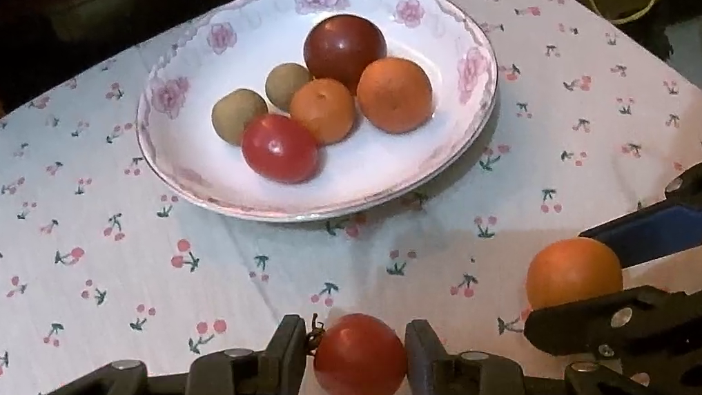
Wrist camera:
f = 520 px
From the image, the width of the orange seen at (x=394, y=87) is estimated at 0.035m.
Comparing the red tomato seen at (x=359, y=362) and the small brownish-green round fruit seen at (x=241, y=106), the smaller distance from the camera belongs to the red tomato.
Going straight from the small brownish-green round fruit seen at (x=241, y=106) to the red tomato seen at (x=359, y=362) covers 0.149m.
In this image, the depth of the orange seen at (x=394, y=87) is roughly 0.230m.
